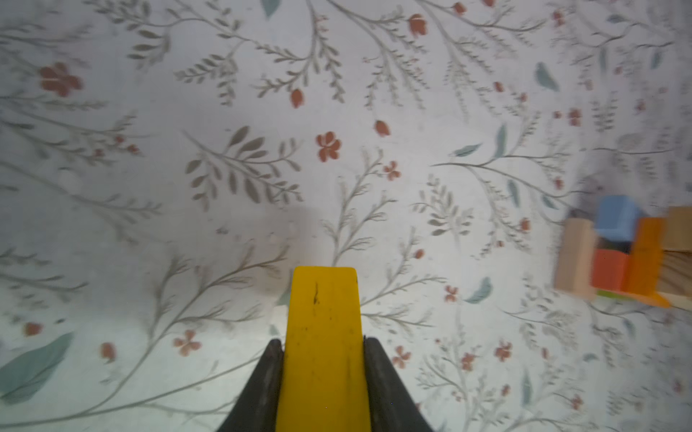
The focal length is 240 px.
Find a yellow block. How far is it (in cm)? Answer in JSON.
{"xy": [323, 396], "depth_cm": 7.4}
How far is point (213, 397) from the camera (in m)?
0.127
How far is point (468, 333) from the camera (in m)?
0.178
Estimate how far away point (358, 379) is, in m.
0.077
